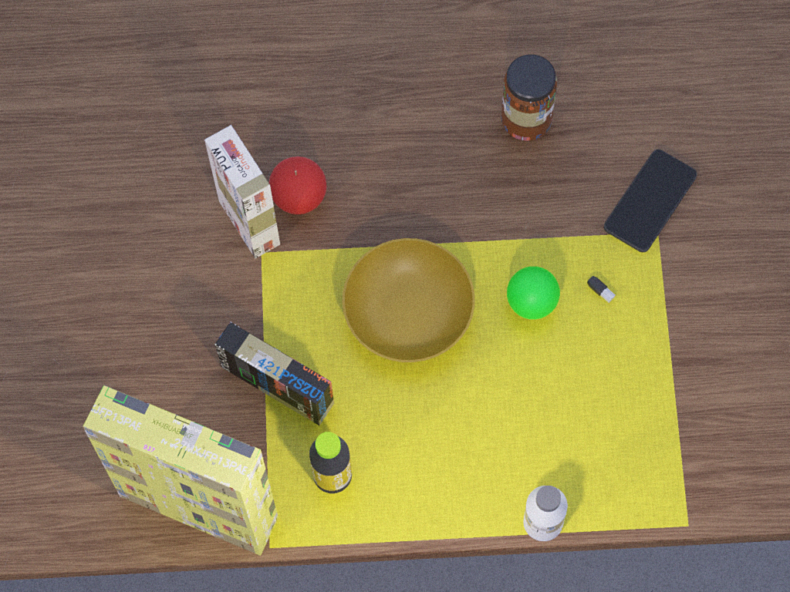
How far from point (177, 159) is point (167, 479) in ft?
1.810

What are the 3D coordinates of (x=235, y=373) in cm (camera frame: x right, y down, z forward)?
(-20.6, 10.0, 263.6)

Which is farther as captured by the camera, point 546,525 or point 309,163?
point 309,163

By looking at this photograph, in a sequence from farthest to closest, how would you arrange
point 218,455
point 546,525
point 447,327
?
point 447,327
point 546,525
point 218,455

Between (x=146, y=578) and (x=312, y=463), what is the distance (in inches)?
39.87

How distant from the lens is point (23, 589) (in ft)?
11.228

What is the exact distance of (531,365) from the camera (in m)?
2.647

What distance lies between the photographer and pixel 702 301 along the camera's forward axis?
2676 mm

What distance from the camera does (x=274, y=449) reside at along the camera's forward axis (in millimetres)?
2612

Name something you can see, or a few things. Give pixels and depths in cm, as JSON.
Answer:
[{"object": "ball", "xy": [533, 292], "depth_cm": 261.1}, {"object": "plug", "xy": [600, 288], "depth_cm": 267.0}]

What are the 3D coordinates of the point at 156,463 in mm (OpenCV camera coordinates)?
(-272, 191, 2325)

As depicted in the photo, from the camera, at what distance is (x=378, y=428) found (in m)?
2.620

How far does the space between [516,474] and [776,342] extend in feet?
1.262

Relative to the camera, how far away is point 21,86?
2.800m

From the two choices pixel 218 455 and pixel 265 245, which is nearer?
pixel 218 455

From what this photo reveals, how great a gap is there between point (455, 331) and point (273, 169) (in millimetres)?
324

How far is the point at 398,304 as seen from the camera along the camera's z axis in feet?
8.777

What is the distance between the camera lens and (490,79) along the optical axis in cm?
279.5
